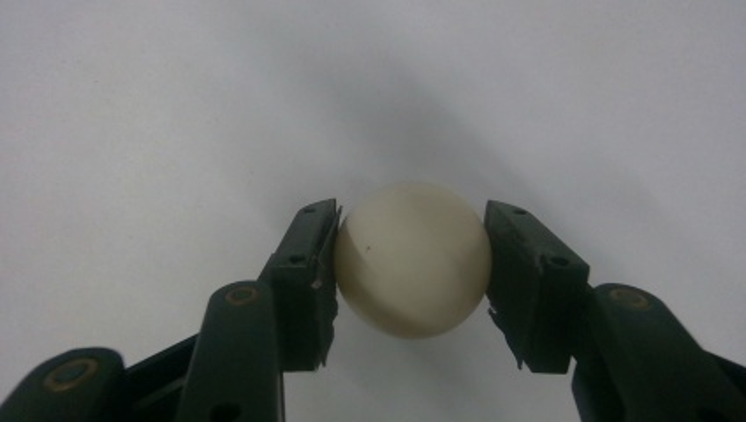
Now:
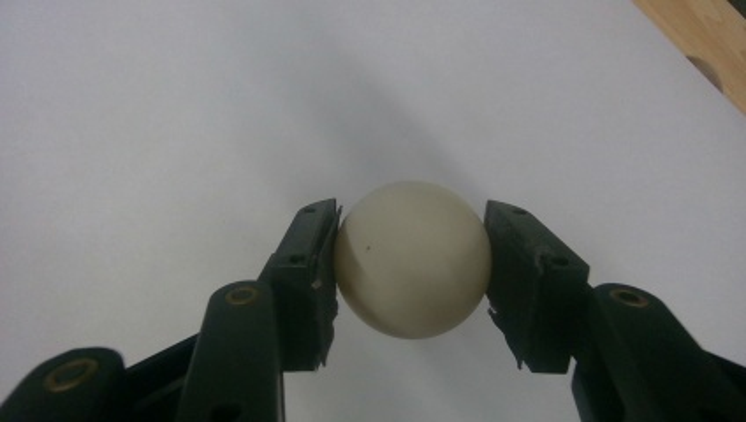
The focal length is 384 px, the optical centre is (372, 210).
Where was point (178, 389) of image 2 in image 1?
on the gripper
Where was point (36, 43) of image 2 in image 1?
out of view
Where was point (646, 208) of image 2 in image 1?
[657, 19]
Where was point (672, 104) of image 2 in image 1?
out of view
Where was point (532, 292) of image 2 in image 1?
on the gripper
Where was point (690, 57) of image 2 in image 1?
out of view
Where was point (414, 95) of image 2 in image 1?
out of view
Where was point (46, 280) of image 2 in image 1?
out of view
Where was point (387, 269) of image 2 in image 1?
moved
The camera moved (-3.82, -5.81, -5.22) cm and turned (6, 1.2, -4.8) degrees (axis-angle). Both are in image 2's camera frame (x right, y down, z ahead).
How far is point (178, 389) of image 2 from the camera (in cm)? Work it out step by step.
Same point in image 1: it moves with the camera, so can't triangulate
Depth by eye ≈ 6.3 cm
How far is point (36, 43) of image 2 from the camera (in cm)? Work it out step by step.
Same point in image 1: out of view, so can't triangulate
Depth by eye ≈ 20.1 cm
